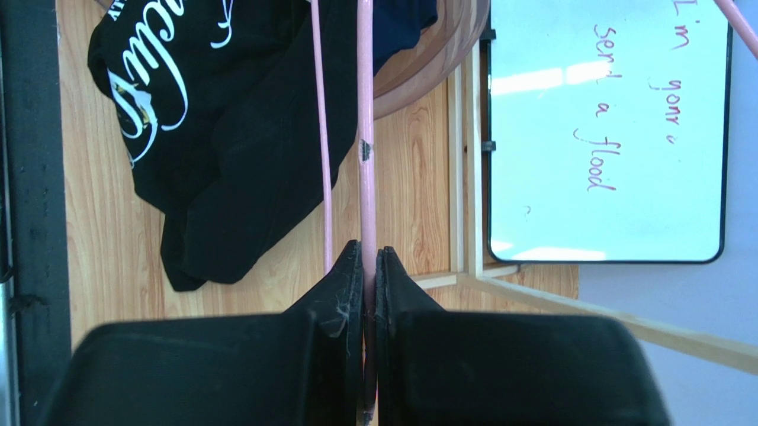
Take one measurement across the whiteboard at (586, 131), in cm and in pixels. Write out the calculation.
True size ≈ 29.4 cm
Endpoints: (491, 131), (725, 131)
Size in pixels = 725 - 491 = 234 px
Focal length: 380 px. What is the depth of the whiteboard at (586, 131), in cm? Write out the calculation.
Depth = focal length · true size / size in pixels = 380 · 29.4 / 234 = 47.7 cm
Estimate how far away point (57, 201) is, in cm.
32.0
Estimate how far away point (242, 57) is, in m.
0.228
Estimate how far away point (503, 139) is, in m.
0.512
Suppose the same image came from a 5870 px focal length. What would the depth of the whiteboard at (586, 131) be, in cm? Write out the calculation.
Depth = focal length · true size / size in pixels = 5870 · 29.4 / 234 = 737.5 cm
